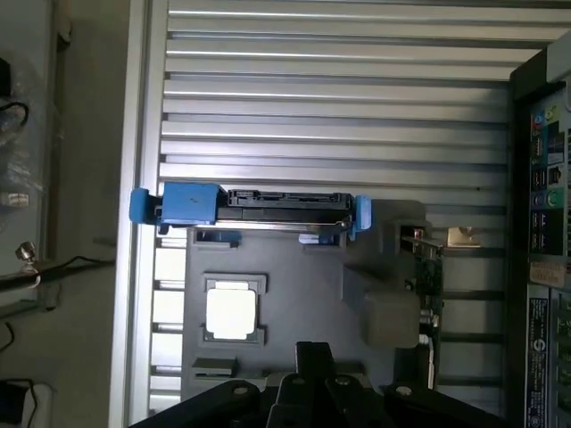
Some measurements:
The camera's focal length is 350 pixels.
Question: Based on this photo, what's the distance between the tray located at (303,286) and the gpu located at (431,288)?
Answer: 109 mm

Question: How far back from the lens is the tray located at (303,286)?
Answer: 315 mm

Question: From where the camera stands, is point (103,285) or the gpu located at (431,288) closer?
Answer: The gpu located at (431,288)

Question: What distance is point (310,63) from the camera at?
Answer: 328 mm

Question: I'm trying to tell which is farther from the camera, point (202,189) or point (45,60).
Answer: Point (45,60)

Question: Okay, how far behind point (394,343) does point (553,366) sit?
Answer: 117 mm

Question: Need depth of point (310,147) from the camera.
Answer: 326 mm

